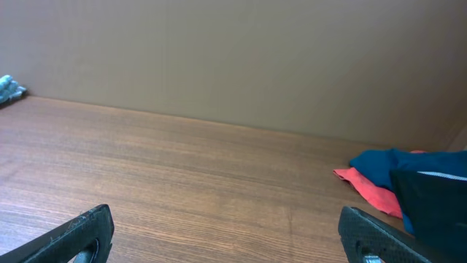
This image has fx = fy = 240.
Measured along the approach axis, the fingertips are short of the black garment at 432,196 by 206 millimetres.
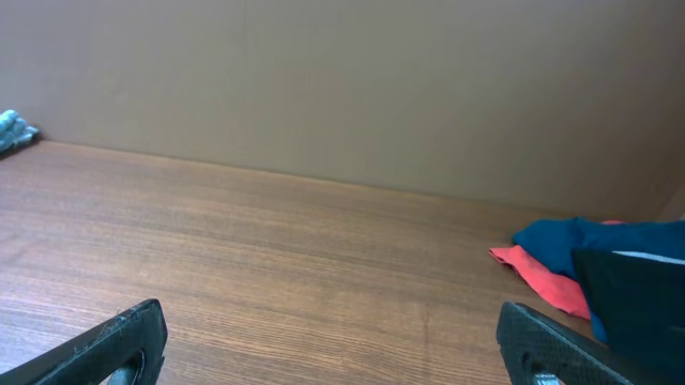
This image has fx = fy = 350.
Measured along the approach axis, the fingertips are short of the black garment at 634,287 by 206 millimetres.
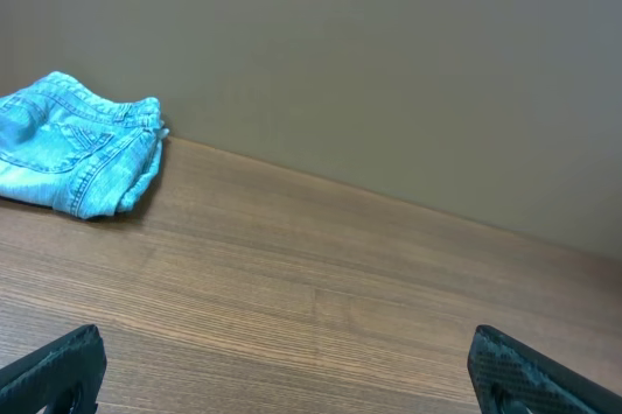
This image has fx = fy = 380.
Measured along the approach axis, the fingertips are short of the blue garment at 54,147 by 341 millimetres.
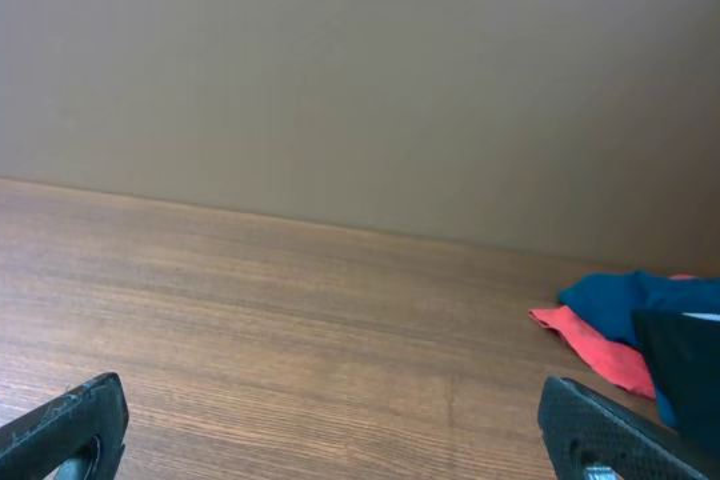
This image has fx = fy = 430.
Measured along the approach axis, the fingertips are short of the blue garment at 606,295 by 312 millimetres.
